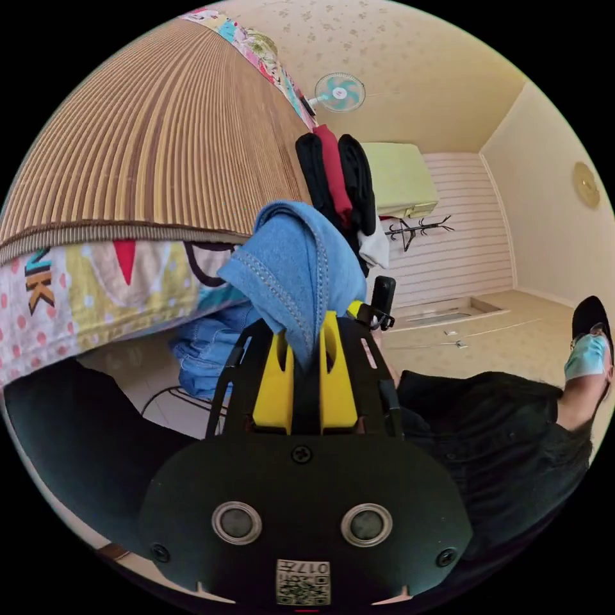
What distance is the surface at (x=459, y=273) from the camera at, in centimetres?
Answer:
about 218.3 cm
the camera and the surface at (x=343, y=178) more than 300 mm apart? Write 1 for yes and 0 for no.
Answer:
1
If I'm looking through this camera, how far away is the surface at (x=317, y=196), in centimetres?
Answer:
about 52.4 cm
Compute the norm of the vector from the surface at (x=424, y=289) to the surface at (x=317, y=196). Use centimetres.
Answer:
about 257.4 cm
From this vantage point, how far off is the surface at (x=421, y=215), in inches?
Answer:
about 81.9 in
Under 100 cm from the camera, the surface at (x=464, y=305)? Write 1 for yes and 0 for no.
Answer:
0
